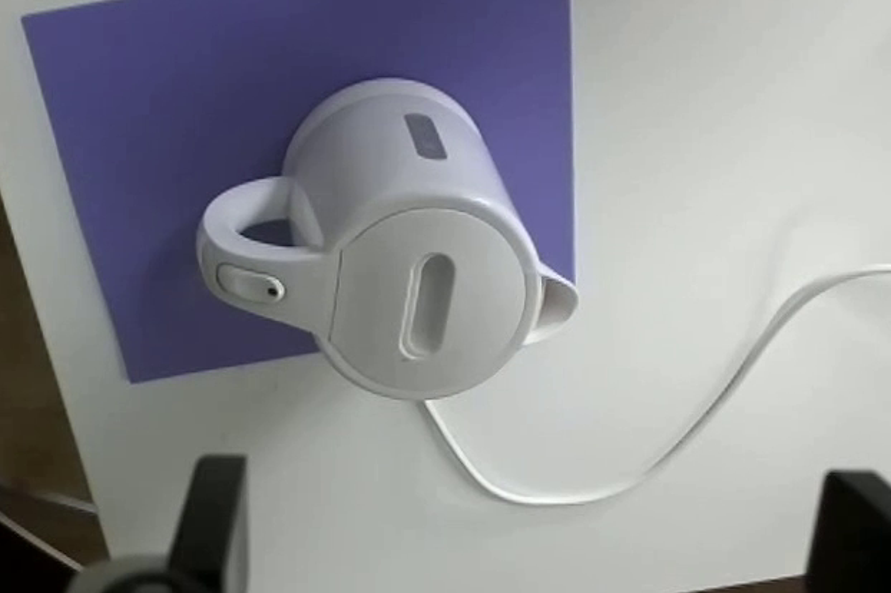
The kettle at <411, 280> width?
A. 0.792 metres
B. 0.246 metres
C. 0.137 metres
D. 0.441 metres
C
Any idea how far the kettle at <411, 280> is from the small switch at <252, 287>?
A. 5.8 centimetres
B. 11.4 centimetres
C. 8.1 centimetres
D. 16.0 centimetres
C
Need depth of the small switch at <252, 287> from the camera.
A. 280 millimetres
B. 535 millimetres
B
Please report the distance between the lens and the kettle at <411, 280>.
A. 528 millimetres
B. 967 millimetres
A
